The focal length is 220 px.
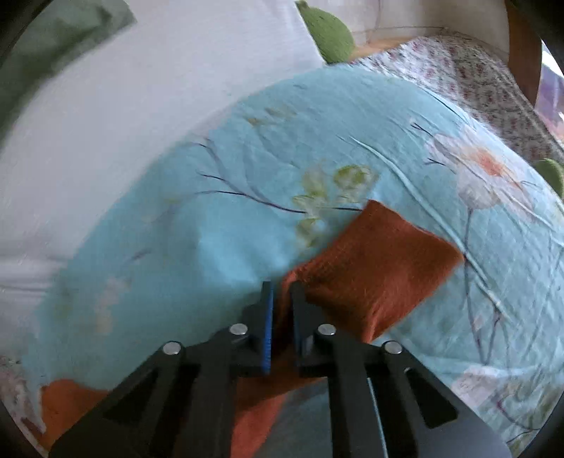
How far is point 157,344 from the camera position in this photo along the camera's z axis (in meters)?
0.143

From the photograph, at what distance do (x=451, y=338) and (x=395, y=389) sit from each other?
0.283ft

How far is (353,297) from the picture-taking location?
0.112 meters

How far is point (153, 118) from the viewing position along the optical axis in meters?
0.240

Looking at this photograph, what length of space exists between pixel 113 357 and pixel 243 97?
1.288ft

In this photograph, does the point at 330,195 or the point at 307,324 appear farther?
the point at 330,195

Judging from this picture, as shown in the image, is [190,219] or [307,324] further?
[190,219]

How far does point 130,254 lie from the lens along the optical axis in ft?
0.644

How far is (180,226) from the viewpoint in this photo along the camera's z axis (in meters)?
0.186

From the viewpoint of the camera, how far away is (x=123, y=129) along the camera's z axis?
0.724 ft

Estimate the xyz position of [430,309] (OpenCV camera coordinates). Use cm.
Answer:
(9.6, 4.9, 10.9)

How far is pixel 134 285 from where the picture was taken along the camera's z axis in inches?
6.95

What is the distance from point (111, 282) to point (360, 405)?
263mm

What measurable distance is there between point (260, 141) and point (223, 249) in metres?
0.119

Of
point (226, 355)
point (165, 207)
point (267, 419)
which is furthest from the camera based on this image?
point (165, 207)

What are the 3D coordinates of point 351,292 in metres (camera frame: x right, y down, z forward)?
(0.040, 0.033, 0.114)

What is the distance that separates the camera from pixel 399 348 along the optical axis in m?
0.063

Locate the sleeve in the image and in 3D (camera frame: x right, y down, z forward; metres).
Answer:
(370, 264), at (0.053, 0.018, 0.119)
